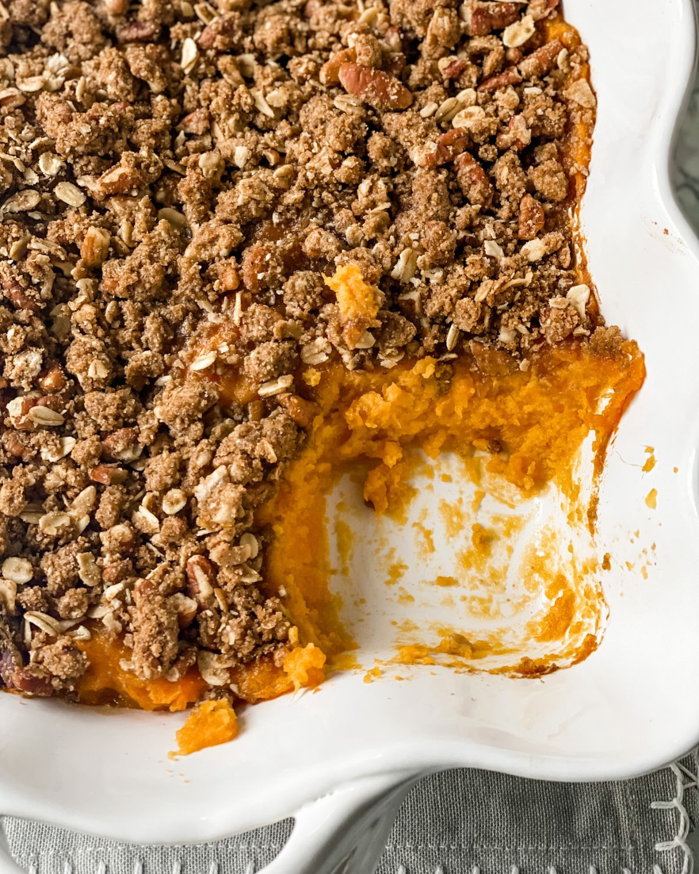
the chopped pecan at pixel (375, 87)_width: 10 millimeters
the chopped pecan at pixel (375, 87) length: 23 millimeters
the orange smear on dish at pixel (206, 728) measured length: 20 millimeters
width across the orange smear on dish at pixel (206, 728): 11 millimeters
